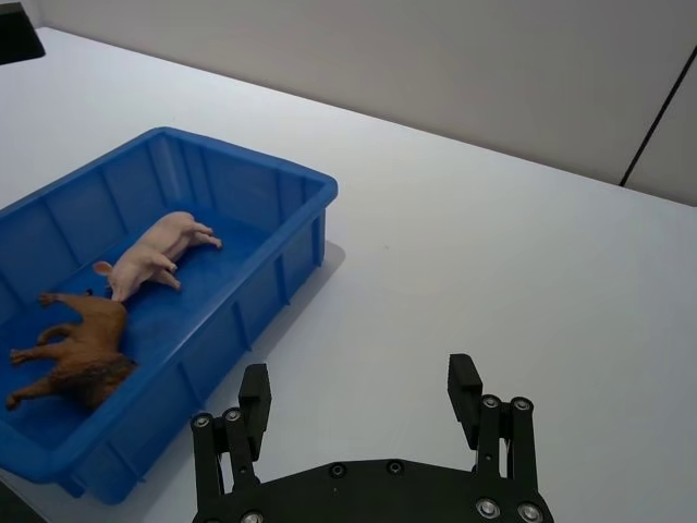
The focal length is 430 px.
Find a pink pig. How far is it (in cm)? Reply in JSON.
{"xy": [148, 260], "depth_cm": 31.0}
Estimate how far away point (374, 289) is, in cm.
33.4
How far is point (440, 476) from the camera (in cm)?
10.8
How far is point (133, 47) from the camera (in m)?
0.698
